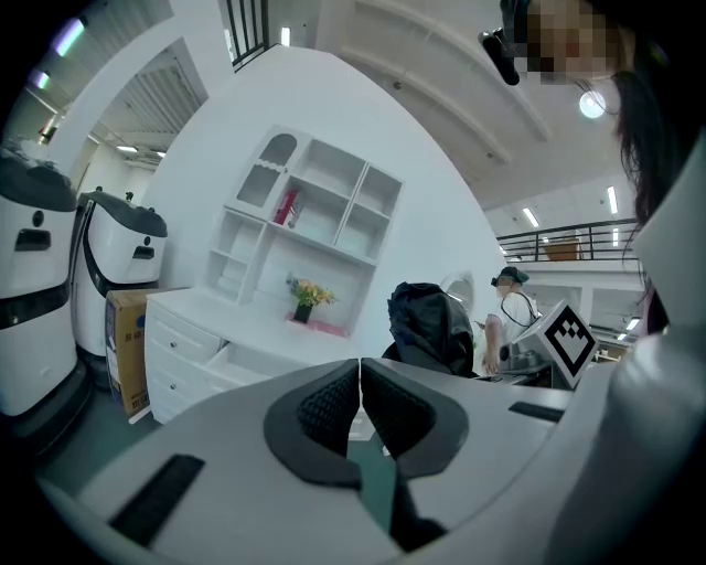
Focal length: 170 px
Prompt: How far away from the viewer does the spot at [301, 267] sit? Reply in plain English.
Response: The spot at [301, 267] sits about 113.2 cm away.

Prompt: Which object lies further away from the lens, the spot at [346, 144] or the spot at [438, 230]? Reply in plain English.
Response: The spot at [438, 230] lies farther out.

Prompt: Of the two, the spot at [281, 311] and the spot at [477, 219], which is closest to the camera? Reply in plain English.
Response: Going with the spot at [281, 311].

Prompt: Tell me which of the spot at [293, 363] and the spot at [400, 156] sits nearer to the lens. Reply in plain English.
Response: The spot at [293, 363], it seems.

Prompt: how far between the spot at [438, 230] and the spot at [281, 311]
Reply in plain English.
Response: It comes to 150.6 cm.

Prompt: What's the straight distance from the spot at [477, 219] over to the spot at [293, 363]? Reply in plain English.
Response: Looks like 220.1 cm.

